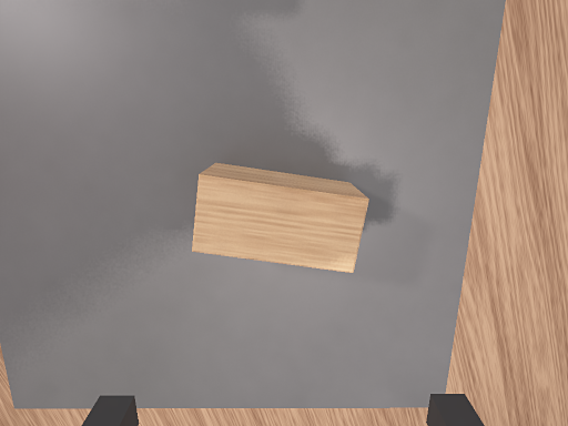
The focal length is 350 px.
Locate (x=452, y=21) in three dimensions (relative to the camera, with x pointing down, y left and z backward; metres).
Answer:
(-0.102, -0.090, -0.189)

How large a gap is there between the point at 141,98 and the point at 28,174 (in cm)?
8.1

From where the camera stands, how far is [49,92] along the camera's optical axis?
19.4 cm

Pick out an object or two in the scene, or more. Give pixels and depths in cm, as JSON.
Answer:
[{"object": "block", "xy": [279, 217], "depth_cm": 16.5}]

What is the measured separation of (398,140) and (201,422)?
23.3 centimetres

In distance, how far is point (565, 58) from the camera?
195 mm

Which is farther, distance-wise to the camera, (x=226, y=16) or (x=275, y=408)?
(x=275, y=408)

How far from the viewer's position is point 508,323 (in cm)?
23.6

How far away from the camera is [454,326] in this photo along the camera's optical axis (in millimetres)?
236

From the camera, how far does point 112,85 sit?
0.194 m

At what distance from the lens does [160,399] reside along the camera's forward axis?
0.246 meters

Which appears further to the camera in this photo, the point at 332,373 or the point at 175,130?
the point at 332,373

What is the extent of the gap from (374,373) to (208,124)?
0.196 m

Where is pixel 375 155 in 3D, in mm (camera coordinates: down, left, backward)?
(-33, -53, -206)

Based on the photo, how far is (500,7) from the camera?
0.616ft

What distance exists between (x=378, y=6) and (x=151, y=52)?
0.123m

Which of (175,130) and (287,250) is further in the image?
(175,130)

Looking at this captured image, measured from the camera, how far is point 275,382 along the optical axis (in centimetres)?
24.4
